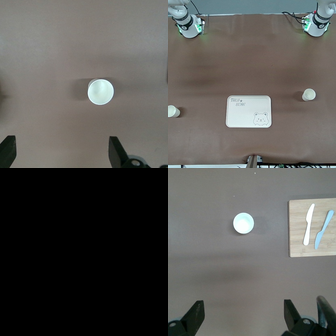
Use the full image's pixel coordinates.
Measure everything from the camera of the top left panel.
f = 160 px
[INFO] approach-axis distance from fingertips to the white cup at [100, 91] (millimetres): 384
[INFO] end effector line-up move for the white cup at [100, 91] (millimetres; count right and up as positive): +107, +6
